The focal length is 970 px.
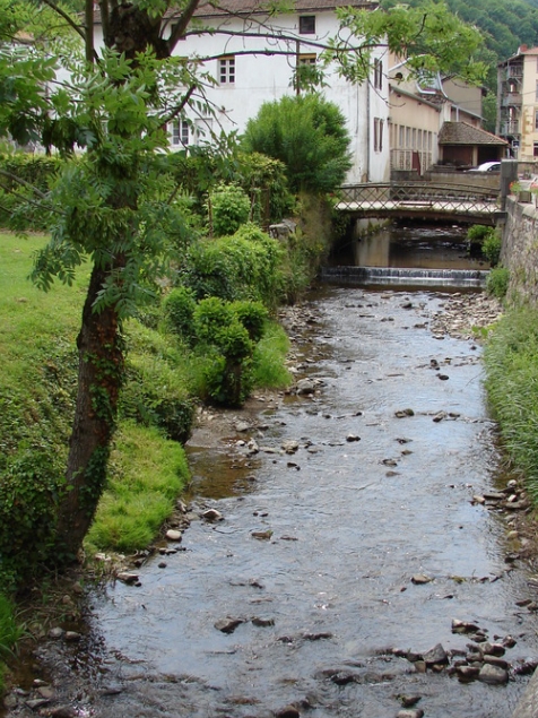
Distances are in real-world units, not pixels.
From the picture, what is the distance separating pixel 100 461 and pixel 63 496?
0.45 meters

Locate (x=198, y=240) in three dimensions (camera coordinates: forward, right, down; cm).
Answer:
(716, -51, -86)

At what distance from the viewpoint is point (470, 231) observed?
3427 centimetres

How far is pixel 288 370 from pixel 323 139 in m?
15.5

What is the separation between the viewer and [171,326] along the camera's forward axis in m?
15.1

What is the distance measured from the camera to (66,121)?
5023 mm

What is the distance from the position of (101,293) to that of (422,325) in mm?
16631

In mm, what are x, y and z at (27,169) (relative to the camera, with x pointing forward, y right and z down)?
(26224, -6380, -4999)

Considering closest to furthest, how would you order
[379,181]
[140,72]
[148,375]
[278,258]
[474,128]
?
[140,72] → [148,375] → [278,258] → [379,181] → [474,128]

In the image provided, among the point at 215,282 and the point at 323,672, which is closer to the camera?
the point at 323,672

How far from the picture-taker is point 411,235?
43554 mm

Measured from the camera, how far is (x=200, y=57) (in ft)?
23.8

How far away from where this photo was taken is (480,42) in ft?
27.7

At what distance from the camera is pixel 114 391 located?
7911 mm

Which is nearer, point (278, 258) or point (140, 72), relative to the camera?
point (140, 72)

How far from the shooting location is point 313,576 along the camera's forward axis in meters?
8.62

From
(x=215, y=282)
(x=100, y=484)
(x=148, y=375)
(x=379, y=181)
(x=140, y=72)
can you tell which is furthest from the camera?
(x=379, y=181)

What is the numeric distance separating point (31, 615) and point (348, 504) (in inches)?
156

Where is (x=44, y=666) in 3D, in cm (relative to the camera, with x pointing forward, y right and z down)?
(704, -166, 227)

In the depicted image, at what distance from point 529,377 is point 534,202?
12392 millimetres

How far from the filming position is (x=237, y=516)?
10.2 meters

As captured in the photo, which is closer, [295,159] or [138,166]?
[138,166]

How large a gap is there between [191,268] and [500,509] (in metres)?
8.06
